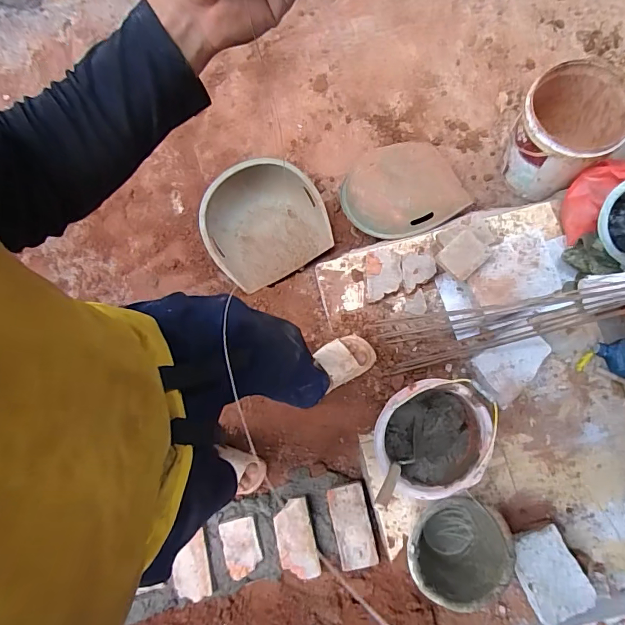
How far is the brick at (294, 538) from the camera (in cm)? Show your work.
Edges: (289, 500), (306, 580)
Physical span ≈ 23.9 cm
Span in the image = sqrt((306 - 289)^2 + (580 - 500)^2) = 82 px
Focal length ≈ 430 px
Depth = focal length * physical span / span in the image = 430 * 23.9 / 82 = 125.3 cm
